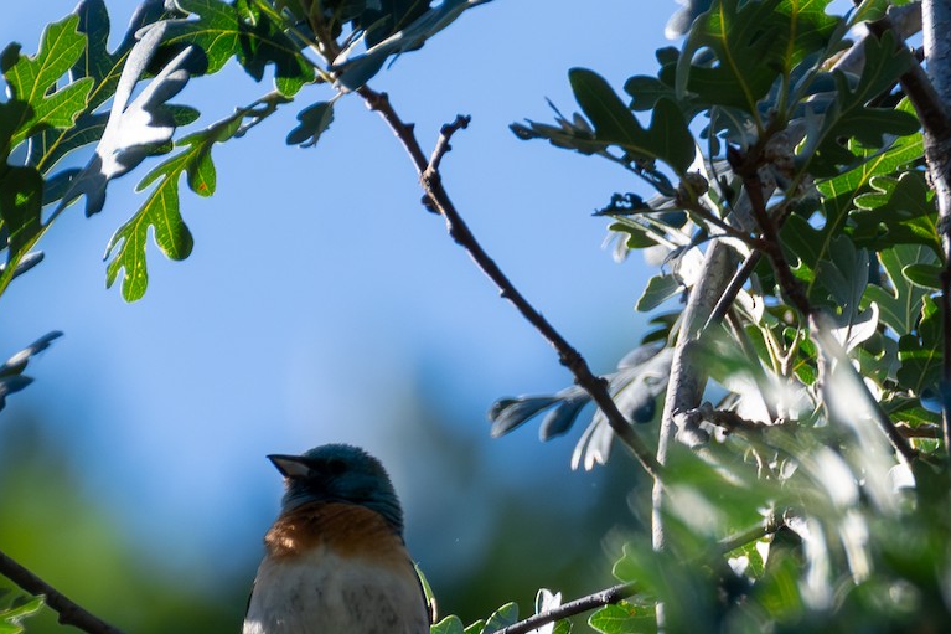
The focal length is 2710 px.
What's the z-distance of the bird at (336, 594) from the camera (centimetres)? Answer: 87.3 centimetres.
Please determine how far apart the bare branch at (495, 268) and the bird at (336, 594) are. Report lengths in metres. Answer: 0.238 metres.
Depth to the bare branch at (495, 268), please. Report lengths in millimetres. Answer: 651 millimetres.
